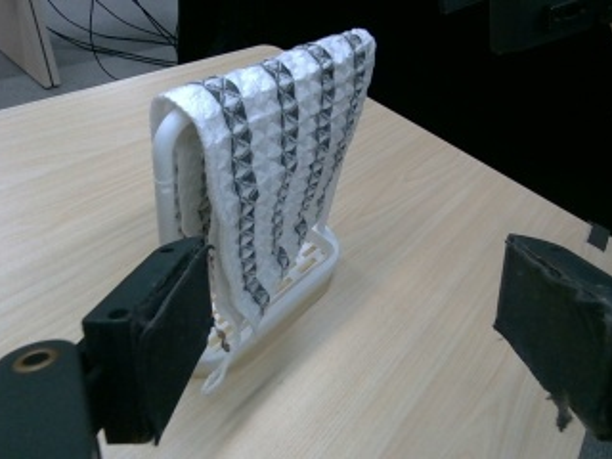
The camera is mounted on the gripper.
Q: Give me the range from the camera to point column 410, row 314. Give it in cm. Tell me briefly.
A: 34.9 centimeters from the camera.
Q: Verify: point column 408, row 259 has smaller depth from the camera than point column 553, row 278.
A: nope
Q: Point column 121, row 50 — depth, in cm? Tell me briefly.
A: Estimated at 185.2 centimeters.
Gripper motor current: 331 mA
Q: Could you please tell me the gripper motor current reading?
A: The gripper motor current is 331 mA.
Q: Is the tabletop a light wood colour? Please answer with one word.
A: Yes
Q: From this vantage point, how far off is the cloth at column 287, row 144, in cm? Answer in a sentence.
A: The depth is 20.3 centimeters.
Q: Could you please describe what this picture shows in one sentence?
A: A white cloth with dark patterned stripes hangs over a white rack on a light wooden table, with two black gripper fingers at the sides of the view.
